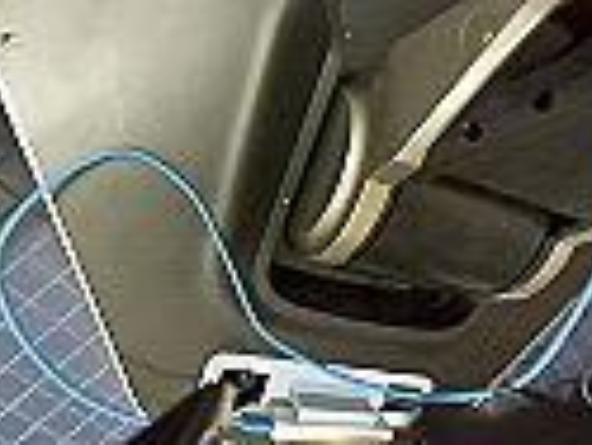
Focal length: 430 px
- Check whether the distance from the camera to the point at (461, 234) exceeds 47 cm.
- no
- how far away is the point at (63, 115) from the camera in this shot
- About 26 cm.
- What's the depth to the point at (239, 40)?
- Around 28 cm.
- Now find how far the point at (461, 234) is from the point at (73, 158).
- approx 25 cm
- 50 cm: is the point at (547, 191) farther than that from the camera?
- no
- dist the point at (547, 191) to the point at (63, 115)?
- About 28 cm.
- How far away from the viewer does the point at (367, 92) sit?
- 25 cm or so.
